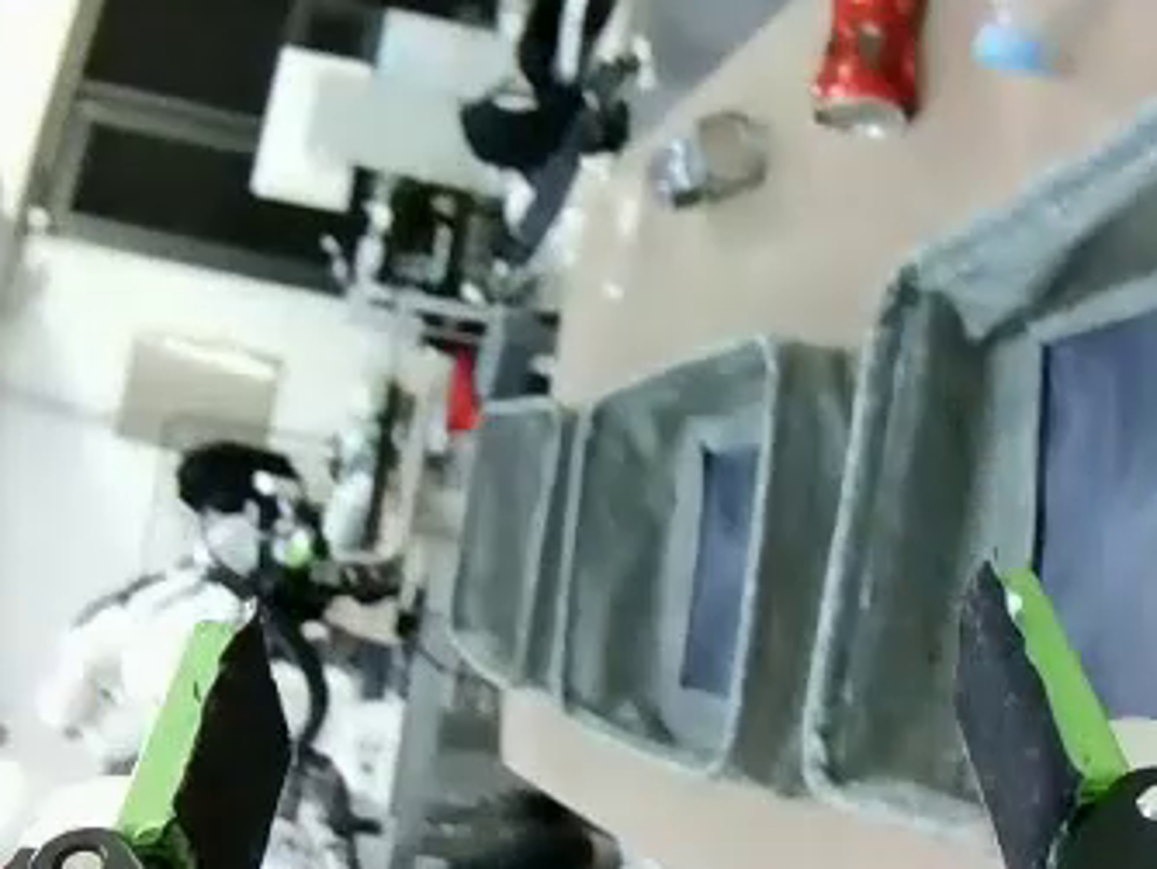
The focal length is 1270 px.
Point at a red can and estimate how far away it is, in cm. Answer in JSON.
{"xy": [874, 12], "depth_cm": 66.7}
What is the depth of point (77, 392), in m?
5.12
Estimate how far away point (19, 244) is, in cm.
506.2
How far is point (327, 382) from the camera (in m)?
5.41
